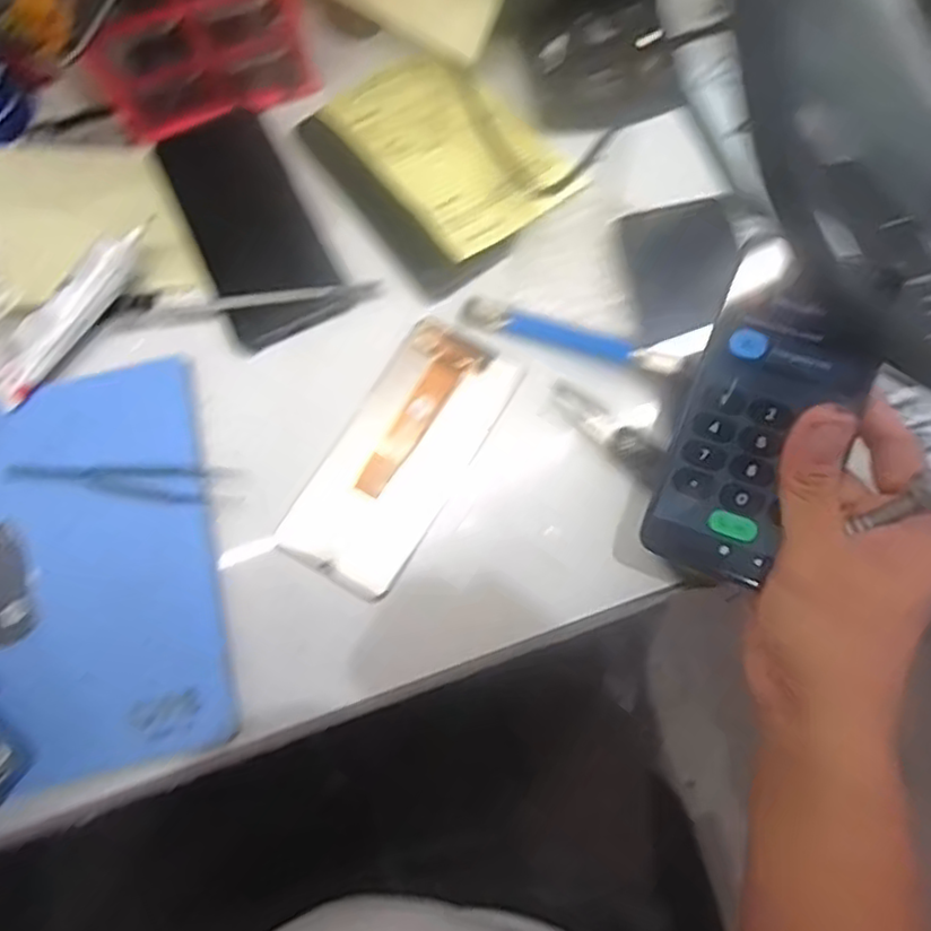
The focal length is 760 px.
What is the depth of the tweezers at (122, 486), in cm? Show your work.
Edge pixels: (5, 476), (238, 477)
Physical size across the line of sight ≈ 13.0 cm
Size in pixels = √((238 - 5)² + (477 - 476)²) = 233 px
Distance = focal length × physical size / size in pixels = 760 × 13.0 / 233 = 42.4 cm
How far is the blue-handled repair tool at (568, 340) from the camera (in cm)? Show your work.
Edge pixels: (459, 318), (699, 352)
Physical size across the line of sight ≈ 14.1 cm
Size in pixels = √((699 - 459)² + (352 - 318)²) = 242 px
Distance = focal length × physical size / size in pixels = 760 × 14.1 / 242 = 44.3 cm
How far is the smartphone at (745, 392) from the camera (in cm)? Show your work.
Edge pixels: (788, 248), (659, 557)
Physical size across the line of sight ≈ 15.0 cm
Size in pixels = √((788 - 659)² + (557 - 248)²) = 335 px
Distance = focal length × physical size / size in pixels = 760 × 15.0 / 335 = 34.0 cm
